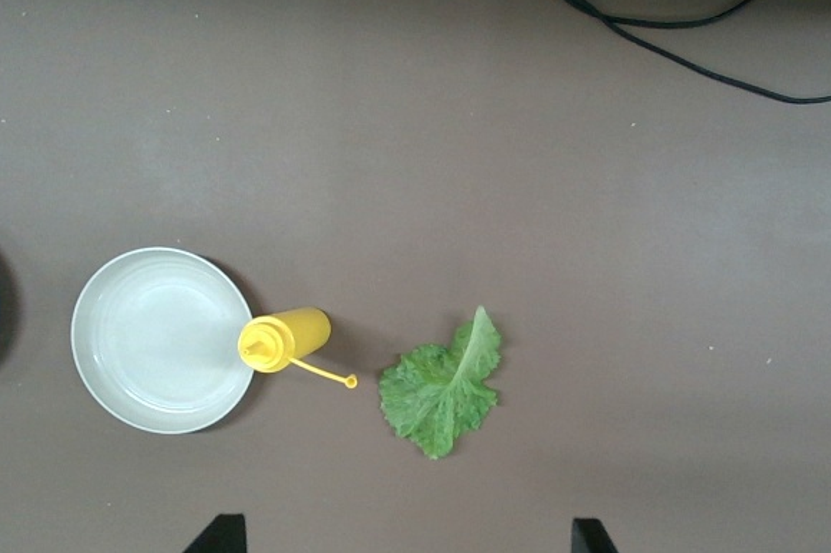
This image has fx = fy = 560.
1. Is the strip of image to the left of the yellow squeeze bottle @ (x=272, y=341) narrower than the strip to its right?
yes
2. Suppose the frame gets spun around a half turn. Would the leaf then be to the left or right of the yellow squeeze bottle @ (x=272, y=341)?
left
